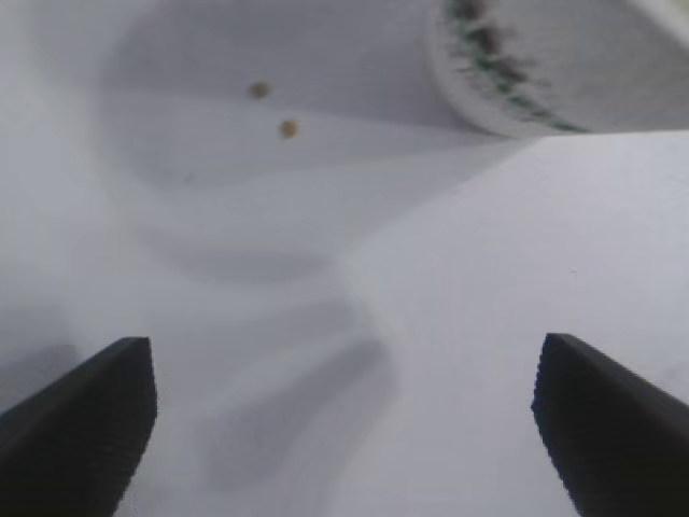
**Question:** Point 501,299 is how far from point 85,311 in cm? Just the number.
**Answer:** 14.8

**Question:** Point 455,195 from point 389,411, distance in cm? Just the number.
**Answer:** 8.1

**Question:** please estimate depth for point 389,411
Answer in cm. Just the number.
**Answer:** 20.0

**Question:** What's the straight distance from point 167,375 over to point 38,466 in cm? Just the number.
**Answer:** 12.3

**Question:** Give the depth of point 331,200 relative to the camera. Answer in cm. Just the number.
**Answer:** 19.8

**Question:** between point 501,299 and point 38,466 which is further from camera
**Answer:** point 501,299

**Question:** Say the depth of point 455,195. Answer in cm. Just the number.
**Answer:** 19.8

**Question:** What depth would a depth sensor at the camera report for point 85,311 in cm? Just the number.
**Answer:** 19.8

